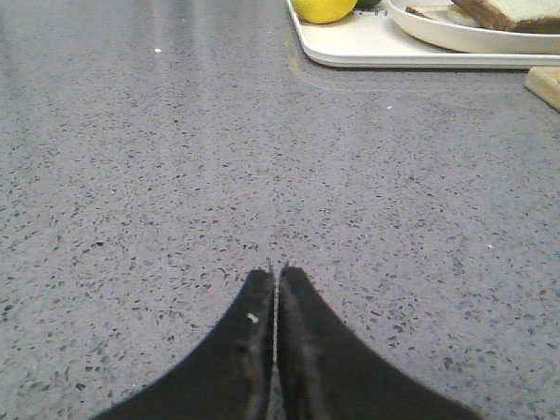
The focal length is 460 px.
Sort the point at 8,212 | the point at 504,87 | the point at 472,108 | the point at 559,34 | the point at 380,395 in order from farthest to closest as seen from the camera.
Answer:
the point at 559,34 > the point at 504,87 > the point at 472,108 > the point at 8,212 > the point at 380,395

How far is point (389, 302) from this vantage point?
17.9 cm

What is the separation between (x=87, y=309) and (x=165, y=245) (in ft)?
0.138

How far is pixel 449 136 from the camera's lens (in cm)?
29.4

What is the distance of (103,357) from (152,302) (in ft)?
0.086

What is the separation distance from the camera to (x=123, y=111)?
0.307 m

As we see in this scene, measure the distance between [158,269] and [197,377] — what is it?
0.122m

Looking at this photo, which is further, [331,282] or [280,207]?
[280,207]

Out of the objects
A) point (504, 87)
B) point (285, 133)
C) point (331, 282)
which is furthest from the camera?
point (504, 87)

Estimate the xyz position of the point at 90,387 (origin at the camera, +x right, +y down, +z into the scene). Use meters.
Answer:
(-0.059, 0.055, 0.146)

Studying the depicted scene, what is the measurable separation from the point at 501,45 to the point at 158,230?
33.4cm

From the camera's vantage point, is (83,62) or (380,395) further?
(83,62)

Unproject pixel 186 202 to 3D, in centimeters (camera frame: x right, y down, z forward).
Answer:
(-4.6, -0.4, 22.6)

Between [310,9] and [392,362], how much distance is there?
1.320 ft

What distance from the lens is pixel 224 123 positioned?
298 millimetres

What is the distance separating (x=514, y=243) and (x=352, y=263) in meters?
0.077

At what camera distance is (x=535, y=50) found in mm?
389

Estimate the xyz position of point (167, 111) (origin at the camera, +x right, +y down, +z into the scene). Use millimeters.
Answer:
(-76, -67, 310)

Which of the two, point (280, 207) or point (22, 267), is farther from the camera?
point (280, 207)

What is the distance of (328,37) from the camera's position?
454mm

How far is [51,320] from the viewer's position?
0.166 m

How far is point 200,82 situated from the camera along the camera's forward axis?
0.356 metres

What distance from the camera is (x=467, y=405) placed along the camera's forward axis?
0.479 feet
